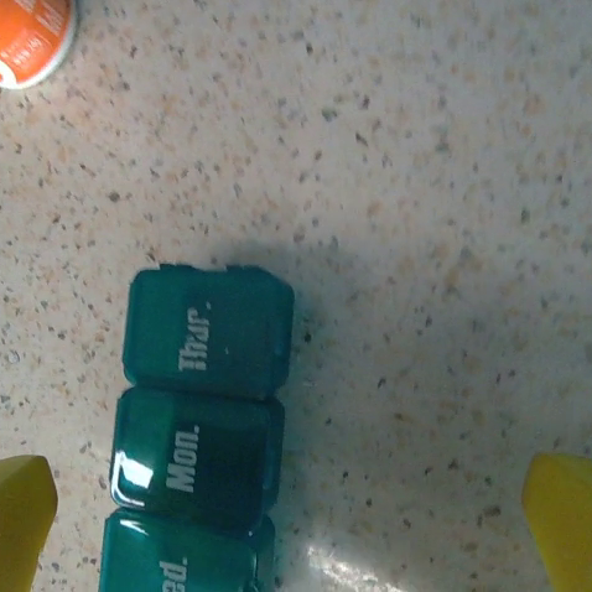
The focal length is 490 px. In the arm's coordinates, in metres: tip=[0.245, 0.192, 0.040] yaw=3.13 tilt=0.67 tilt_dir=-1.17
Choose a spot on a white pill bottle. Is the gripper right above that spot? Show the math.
White pill bottle: pixel (13, 41)
Going straight down, the gripper lands at: (325, 453)
Gap right in the picture ≈ -0.089 m
Gap up in the picture ≈ 0.121 m
Picture right, in the arm's axes = (cos(yaw), sin(yaw)) = (cos(3.13), sin(3.13)) = (-1.000, 0.012)
Picture up, in the arm's axes = (-sin(yaw), cos(yaw)) = (-0.012, -1.000)
Move = gap right * picture right + gap up * picture up = -0.089 * (-1.000, 0.012) + 0.121 * (-0.012, -1.000) = (0.088, -0.122) m
New position = tip + move = (0.245, 0.192) + (0.088, -0.122) = (0.333, 0.070) m
Distance to move = sqrt(0.088^2 + (-0.122)^2) = 0.150 m
Lined up (within 0.02 m)? 0.150 >= 0.02, so no
